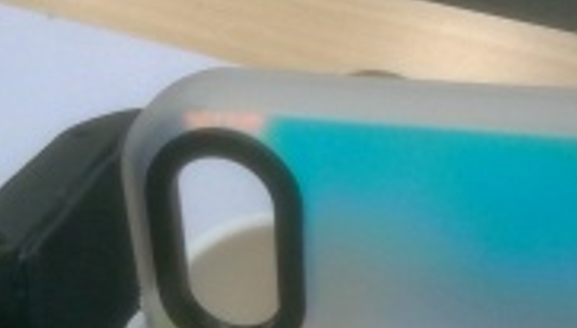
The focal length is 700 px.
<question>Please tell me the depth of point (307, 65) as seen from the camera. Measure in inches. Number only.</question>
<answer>12.8</answer>
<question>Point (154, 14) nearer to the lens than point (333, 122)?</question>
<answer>no</answer>
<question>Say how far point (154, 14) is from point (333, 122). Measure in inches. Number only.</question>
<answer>12.0</answer>
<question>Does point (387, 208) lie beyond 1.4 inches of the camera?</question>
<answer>yes</answer>
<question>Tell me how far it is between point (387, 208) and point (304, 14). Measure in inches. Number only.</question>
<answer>11.5</answer>
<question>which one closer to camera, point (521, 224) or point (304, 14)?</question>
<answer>point (521, 224)</answer>
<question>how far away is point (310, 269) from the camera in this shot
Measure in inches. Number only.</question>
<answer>3.0</answer>
